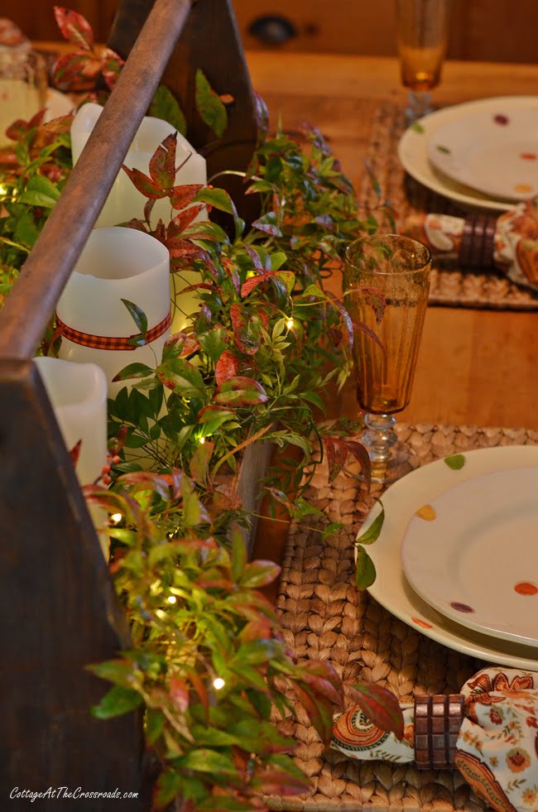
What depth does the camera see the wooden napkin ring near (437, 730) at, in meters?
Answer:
1.037 meters
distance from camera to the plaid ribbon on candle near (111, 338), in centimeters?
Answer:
109.4 centimeters
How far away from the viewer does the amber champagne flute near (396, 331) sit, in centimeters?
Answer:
125.2 centimeters
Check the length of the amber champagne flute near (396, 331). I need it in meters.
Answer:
0.193 meters
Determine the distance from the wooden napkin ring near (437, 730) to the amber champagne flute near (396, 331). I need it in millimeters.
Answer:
342 millimeters
